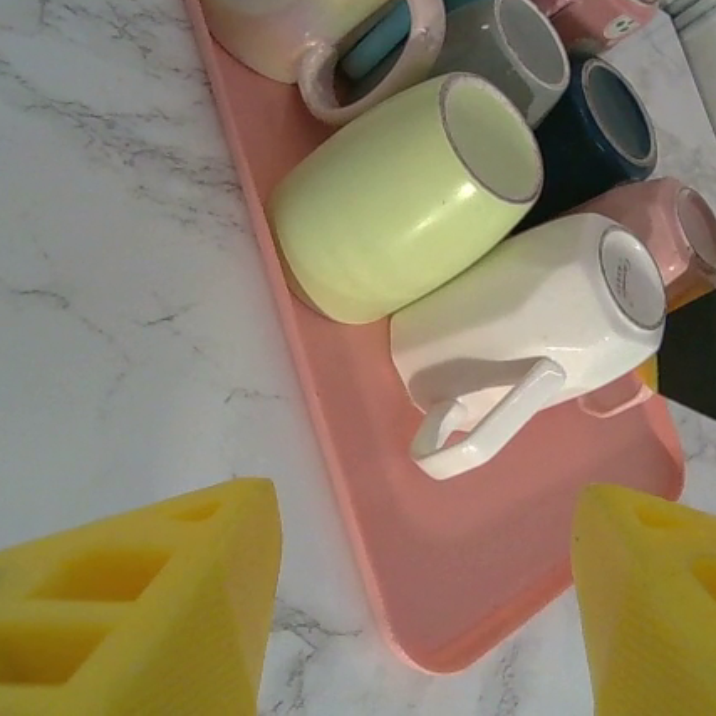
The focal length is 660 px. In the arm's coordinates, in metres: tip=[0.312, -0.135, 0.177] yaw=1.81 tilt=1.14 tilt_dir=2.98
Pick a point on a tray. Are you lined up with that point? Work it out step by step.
Tray: at (475, 567)
Spot straight below the gripper: (94, 579)
Error right in the image: about 0.167 m
Error up in the image: about 0.017 m
Image right, in the arm's axes = (cos(yaw), sin(yaw)) = (cos(1.81), sin(1.81)) = (-0.237, 0.972)
Image up, in the arm's axes = (-sin(yaw), cos(yaw)) = (-0.972, -0.237)
Move = error right * image right + error up * image up = 0.167 * (-0.237, 0.972) + 0.017 * (-0.972, -0.237) = (-0.056, 0.158) m
New position = tip + move = (0.312, -0.135) + (-0.056, 0.158) = (0.256, 0.023) m
Distance to move = sqrt((-0.056)^2 + 0.158^2) = 0.168 m
Lined up (within 0.02 m)? 0.168 >= 0.02, so no
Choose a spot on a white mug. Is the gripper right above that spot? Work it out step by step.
White mug: at (525, 316)
Spot straight below the gripper: (94, 579)
Error right in the image: about 0.118 m
Error up in the image: about 0.102 m
Image right, in the arm's axes = (cos(yaw), sin(yaw)) = (cos(1.81), sin(1.81)) = (-0.237, 0.972)
Image up, in the arm's axes = (-sin(yaw), cos(yaw)) = (-0.972, -0.237)
Move = error right * image right + error up * image up = 0.118 * (-0.237, 0.972) + 0.102 * (-0.972, -0.237) = (-0.127, 0.091) m
New position = tip + move = (0.312, -0.135) + (-0.127, 0.091) = (0.185, -0.044) m
Distance to move = sqrt((-0.127)^2 + 0.091^2) = 0.156 m
Lined up (within 0.02 m)? 0.156 >= 0.02, so no
